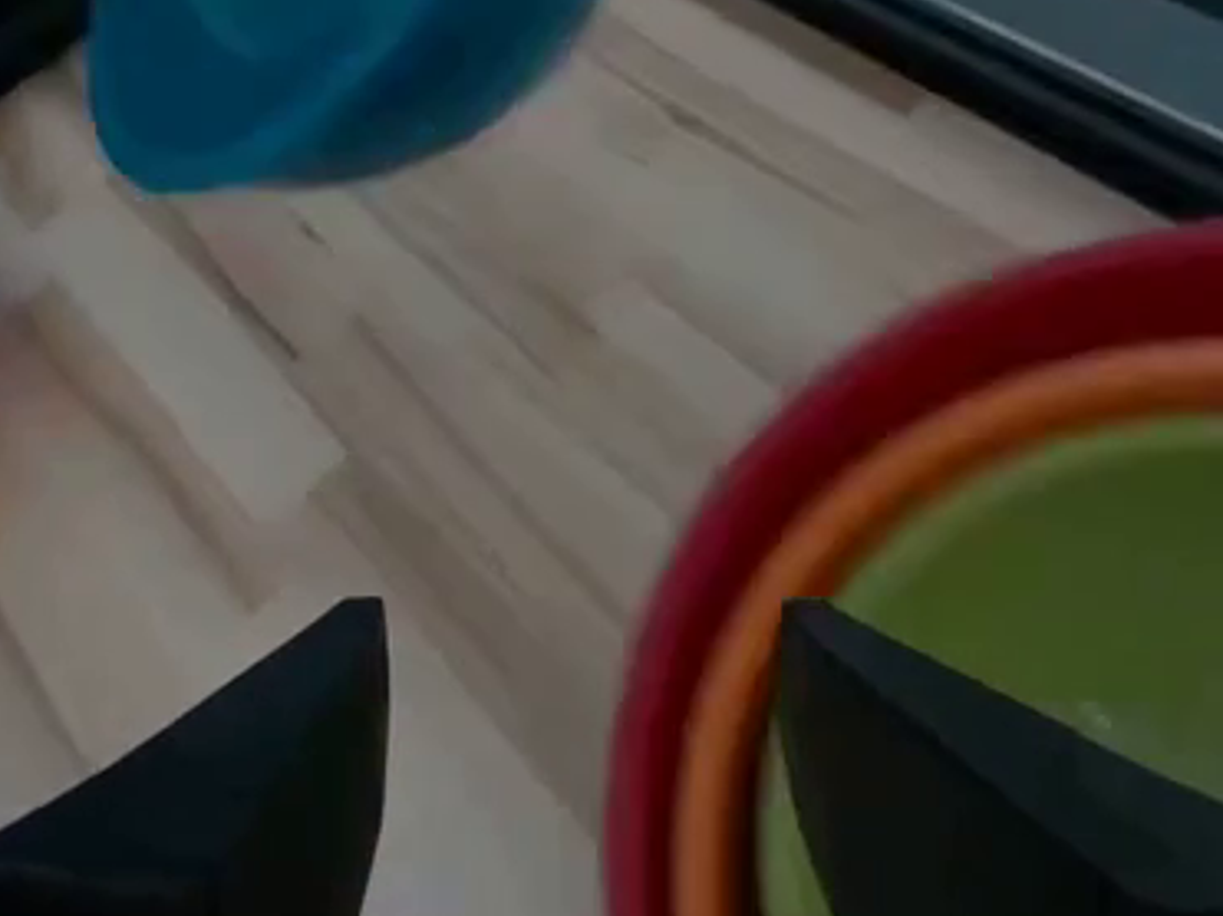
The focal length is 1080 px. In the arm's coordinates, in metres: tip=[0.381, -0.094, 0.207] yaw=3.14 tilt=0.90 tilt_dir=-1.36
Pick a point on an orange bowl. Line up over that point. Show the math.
Orange bowl: at (796, 571)
Where the gripper would land: (692, 842)
Error right in the image ~ 0.027 m
Error up in the image ~ 0.054 m
Image right, in the arm's axes = (cos(yaw), sin(yaw)) = (cos(3.14), sin(3.14)) = (-1.000, 0.002)
Image up, in the arm's axes = (-sin(yaw), cos(yaw)) = (-0.002, -1.000)
Move = error right * image right + error up * image up = 0.027 * (-1.000, 0.002) + 0.054 * (-0.002, -1.000) = (-0.027, -0.054) m
Goal = tip + move = (0.381, -0.094) + (-0.027, -0.054) = (0.354, -0.148) m
Distance to move = sqrt((-0.027)**2 + (-0.054)**2) = 0.060 m
Already lined up (within 0.02 m)? 0.060 >= 0.02, so no
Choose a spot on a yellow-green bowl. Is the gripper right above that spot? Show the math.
Yellow-green bowl: at (1155, 617)
Where the gripper would land: (692, 842)
Error right in the image ~ 0.110 m
Error up in the image ~ 0.054 m
Image right, in the arm's axes = (cos(yaw), sin(yaw)) = (cos(3.14), sin(3.14)) = (-1.000, 0.002)
Image up, in the arm's axes = (-sin(yaw), cos(yaw)) = (-0.002, -1.000)
Move = error right * image right + error up * image up = 0.110 * (-1.000, 0.002) + 0.054 * (-0.002, -1.000) = (-0.110, -0.054) m
Goal = tip + move = (0.381, -0.094) + (-0.110, -0.054) = (0.271, -0.148) m
Distance to move = sqrt((-0.110)**2 + (-0.054)**2) = 0.123 m
Lined up (within 0.02 m)? 0.123 >= 0.02, so no
